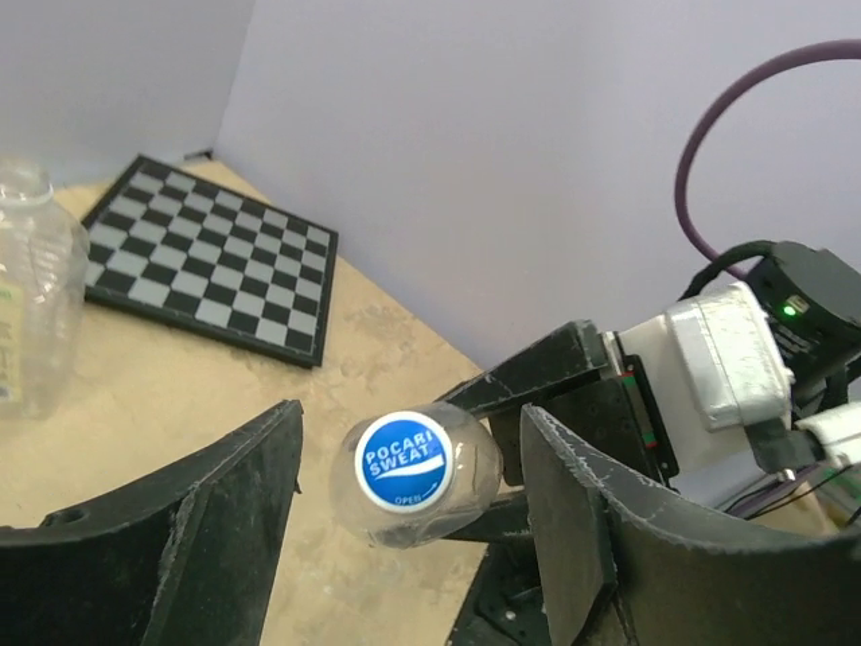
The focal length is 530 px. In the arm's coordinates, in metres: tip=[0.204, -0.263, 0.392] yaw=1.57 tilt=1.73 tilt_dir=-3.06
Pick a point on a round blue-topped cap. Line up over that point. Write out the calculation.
Round blue-topped cap: at (405, 460)
Spot straight below the gripper: (393, 437)
Offset right in the image ~ 0.005 m
Offset up in the image ~ -0.005 m
Image right, in the arm's axes = (cos(yaw), sin(yaw)) = (cos(1.57), sin(1.57)) = (0.001, 1.000)
Image up, in the arm's axes = (-sin(yaw), cos(yaw)) = (-1.000, 0.001)
Move = offset right * image right + offset up * image up = 0.005 * (0.001, 1.000) + (-0.005) * (-1.000, 0.001) = (0.005, 0.005) m
Target = tip + move = (0.204, -0.263) + (0.005, 0.005) = (0.209, -0.258) m
Distance to move = sqrt(0.005**2 + 0.005**2) = 0.007 m
Lined up before the move (within 0.02 m)? 0.007 < 0.02, so yes
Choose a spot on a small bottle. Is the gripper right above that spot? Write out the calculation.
Small bottle: at (43, 241)
Spot straight below the gripper: (393, 437)
Offset right in the image ~ -0.208 m
Offset up in the image ~ 0.230 m
Image right, in the arm's axes = (cos(yaw), sin(yaw)) = (cos(1.57), sin(1.57)) = (0.001, 1.000)
Image up, in the arm's axes = (-sin(yaw), cos(yaw)) = (-1.000, 0.001)
Move = offset right * image right + offset up * image up = -0.208 * (0.001, 1.000) + 0.230 * (-1.000, 0.001) = (-0.230, -0.208) m
Target = tip + move = (0.204, -0.263) + (-0.230, -0.208) = (-0.026, -0.471) m
Distance to move = sqrt((-0.230)**2 + (-0.208)**2) = 0.310 m
Lined up (within 0.02 m)? 0.310 >= 0.02, so no
